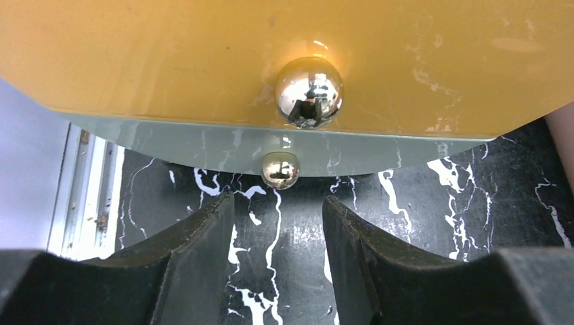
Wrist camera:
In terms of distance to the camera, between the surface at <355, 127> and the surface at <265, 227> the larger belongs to the surface at <265, 227>.
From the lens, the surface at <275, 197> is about 0.22 meters away.
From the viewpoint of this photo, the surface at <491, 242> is 0.23 meters away.
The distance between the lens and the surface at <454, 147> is 0.15 meters.
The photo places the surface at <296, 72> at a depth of 0.09 meters.
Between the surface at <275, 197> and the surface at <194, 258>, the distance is 0.14 meters.
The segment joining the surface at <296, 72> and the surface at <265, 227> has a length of 0.14 meters.
